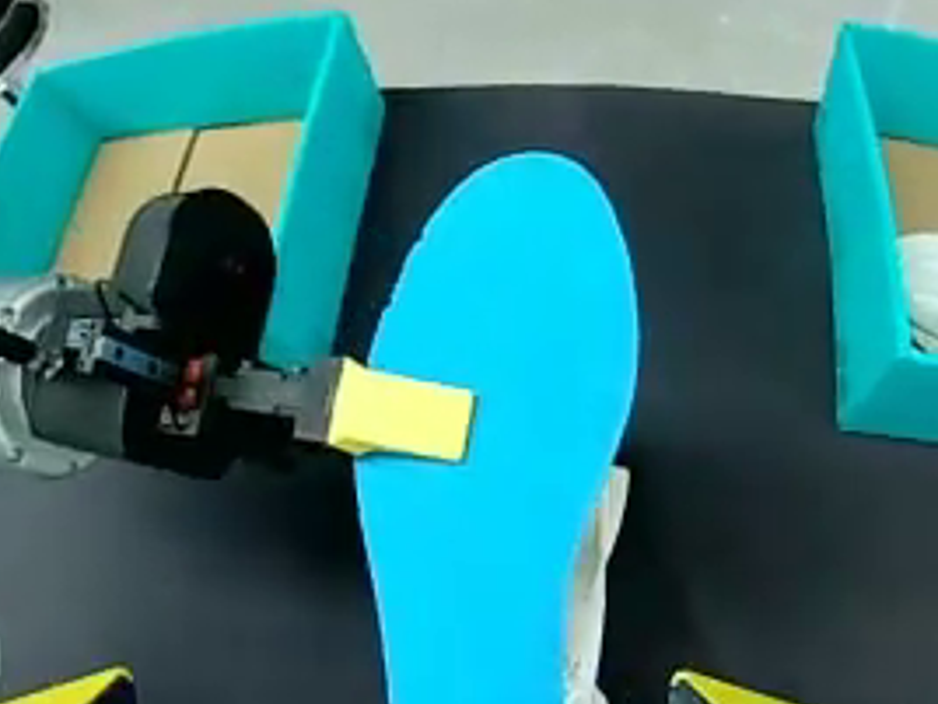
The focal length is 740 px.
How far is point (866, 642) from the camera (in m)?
0.438
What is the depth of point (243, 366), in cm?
24.1
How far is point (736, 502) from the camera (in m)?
0.496
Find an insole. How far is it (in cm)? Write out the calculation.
Pixel: (481, 502)
Opposite edges: (358, 513), (583, 546)
Apparent span = √((583 - 358)² + (546 - 513)²) = 227 px
Actual span ≈ 7.1 cm
Distance = focal length × actual span / apparent span = 740 × 7.1 / 227 = 23.1 cm
